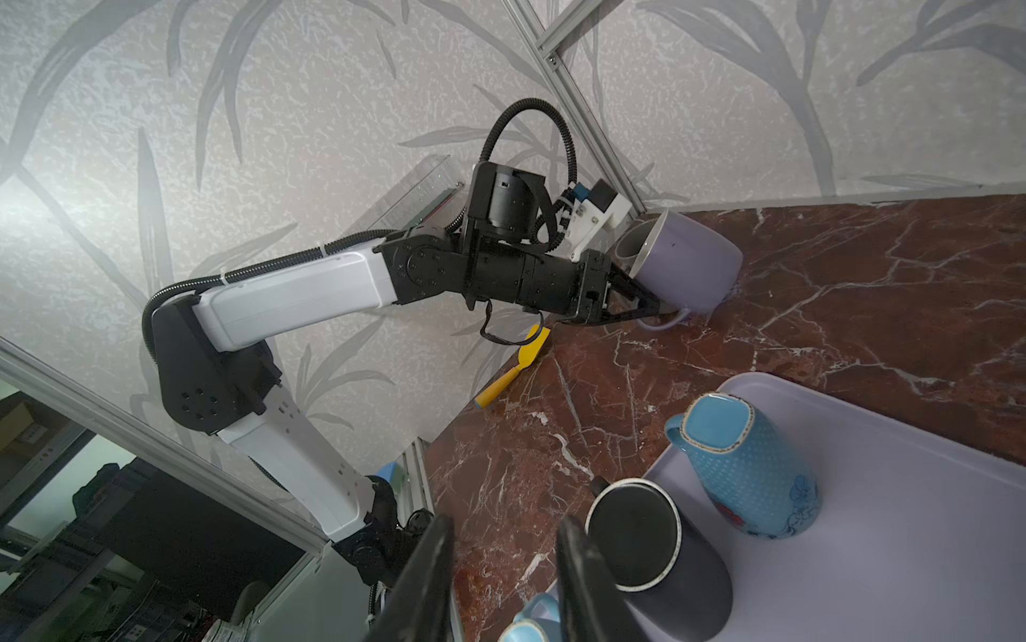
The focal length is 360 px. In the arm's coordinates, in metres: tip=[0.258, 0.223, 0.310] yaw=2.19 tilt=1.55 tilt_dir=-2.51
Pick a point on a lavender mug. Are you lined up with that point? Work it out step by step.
Lavender mug: pixel (688, 261)
Spot straight below the gripper: below the image
Gap right in the image ~ 0.134 m
Gap up in the image ~ 0.285 m
Image right, in the arm's axes = (cos(yaw), sin(yaw)) = (cos(2.19), sin(2.19)) = (-0.580, 0.814)
Image up, in the arm's axes = (-sin(yaw), cos(yaw)) = (-0.814, -0.580)
Move = gap right * image right + gap up * image up = 0.134 * (-0.580, 0.814) + 0.285 * (-0.814, -0.580) = (-0.310, -0.056) m
Goal = tip + move = (0.258, 0.223) + (-0.310, -0.056) = (-0.052, 0.167) m
Length of the move = sqrt((-0.310)**2 + (-0.056)**2) = 0.315 m
Lined up (within 0.02 m)? 0.315 >= 0.02, so no
